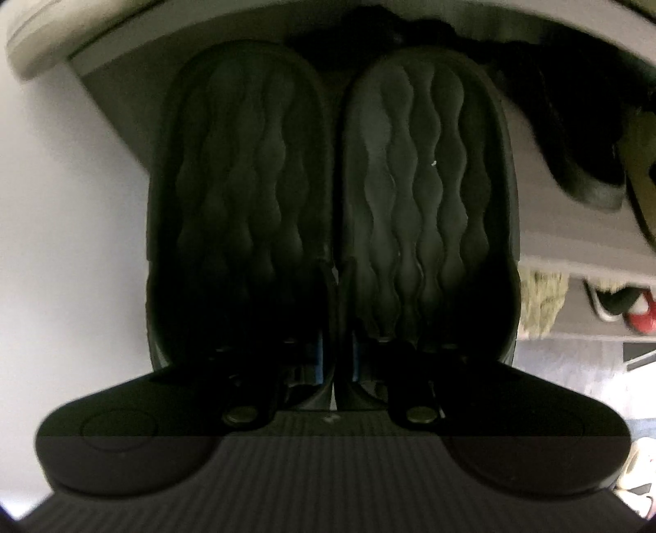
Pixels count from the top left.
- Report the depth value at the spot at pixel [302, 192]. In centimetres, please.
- It's 13.1 cm away.
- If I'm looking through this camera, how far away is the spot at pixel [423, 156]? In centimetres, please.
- I'd say 13.1 cm.
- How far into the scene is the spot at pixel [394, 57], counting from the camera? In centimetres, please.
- 12.2 cm.
